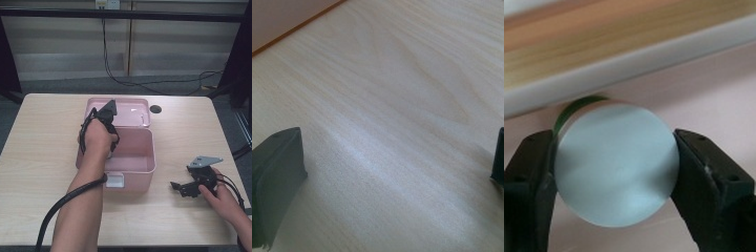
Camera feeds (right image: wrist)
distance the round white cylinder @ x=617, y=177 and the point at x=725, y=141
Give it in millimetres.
~103 mm
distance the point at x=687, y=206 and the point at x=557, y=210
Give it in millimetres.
~94 mm
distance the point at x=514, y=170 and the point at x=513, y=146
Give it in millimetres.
~84 mm
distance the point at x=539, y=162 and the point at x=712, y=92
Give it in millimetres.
~118 mm
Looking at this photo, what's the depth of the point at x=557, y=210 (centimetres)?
~16.4 cm
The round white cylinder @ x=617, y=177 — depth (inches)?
~3.7 in
